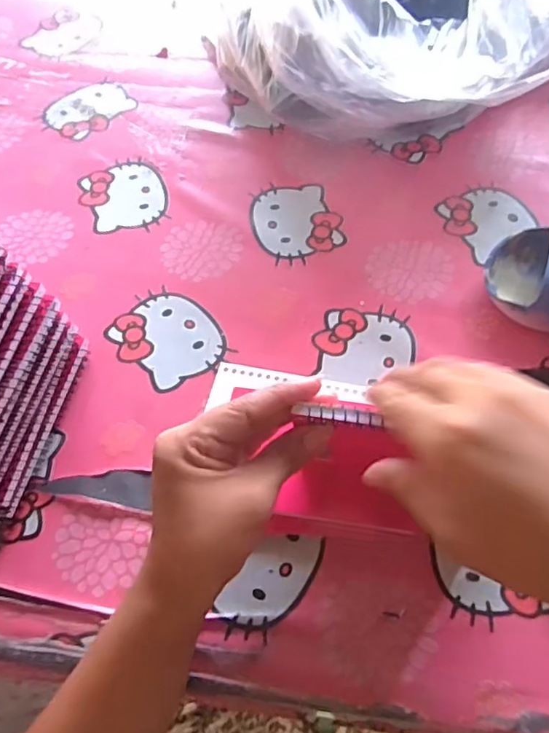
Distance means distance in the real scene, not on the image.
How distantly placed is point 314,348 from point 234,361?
0.195 feet

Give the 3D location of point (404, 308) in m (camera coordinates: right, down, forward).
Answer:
(0.102, -0.046, 0.429)

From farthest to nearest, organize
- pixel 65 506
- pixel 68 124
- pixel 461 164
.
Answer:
pixel 68 124
pixel 461 164
pixel 65 506

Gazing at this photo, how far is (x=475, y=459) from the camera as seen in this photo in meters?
0.20

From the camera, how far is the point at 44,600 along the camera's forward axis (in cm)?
35.8

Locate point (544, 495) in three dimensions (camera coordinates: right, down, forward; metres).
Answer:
(0.091, 0.043, 0.186)

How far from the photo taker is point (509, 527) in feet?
0.63

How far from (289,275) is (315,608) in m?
0.24

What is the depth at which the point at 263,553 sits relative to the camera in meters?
0.36

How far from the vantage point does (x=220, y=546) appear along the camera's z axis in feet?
0.93

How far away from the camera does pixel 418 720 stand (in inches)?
11.99

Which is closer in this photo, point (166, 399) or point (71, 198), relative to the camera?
point (166, 399)

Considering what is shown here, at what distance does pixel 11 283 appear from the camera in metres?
0.35

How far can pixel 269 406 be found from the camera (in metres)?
0.29

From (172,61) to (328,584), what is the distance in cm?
53.9

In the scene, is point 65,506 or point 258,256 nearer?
point 65,506

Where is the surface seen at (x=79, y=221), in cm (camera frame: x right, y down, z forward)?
(-16.5, -12.7, 50.6)

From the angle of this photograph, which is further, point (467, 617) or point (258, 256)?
point (258, 256)

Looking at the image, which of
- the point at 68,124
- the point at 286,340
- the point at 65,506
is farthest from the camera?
the point at 68,124

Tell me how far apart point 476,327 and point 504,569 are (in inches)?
9.76

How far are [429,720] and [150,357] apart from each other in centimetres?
29.1

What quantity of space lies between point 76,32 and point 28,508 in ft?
1.75

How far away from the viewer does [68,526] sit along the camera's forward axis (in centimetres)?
38.0
